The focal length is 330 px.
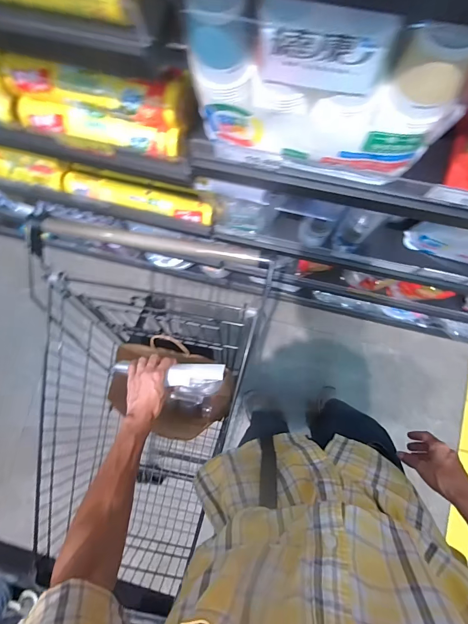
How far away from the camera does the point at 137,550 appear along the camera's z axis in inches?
33.46

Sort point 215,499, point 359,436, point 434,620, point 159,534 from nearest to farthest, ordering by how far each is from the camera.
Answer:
point 434,620, point 215,499, point 359,436, point 159,534

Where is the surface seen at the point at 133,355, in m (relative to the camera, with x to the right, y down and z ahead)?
(-0.224, 0.096, 0.741)

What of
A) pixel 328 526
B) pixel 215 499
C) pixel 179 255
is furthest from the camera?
pixel 179 255

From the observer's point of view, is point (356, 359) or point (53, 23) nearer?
point (53, 23)

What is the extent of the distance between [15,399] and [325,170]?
66.83 inches

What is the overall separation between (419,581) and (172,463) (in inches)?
32.03

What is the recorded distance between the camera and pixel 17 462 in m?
1.43

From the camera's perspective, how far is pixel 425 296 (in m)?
0.87

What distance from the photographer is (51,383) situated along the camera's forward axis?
705 mm

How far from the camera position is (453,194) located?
43.5cm

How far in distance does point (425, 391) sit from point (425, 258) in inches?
33.68

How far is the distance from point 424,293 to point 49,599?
0.93m

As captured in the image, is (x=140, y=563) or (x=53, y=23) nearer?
(x=53, y=23)

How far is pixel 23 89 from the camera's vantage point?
0.48m

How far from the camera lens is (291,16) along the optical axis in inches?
10.49

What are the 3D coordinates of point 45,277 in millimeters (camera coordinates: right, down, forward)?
(-379, -70, 666)

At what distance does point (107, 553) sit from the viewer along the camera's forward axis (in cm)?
38.5

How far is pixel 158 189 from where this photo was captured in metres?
0.76

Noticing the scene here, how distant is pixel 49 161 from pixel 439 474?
957mm

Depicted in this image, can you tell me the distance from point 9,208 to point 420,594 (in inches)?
54.00

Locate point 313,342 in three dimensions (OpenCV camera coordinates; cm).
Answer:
(34.9, 13.2, 145.1)
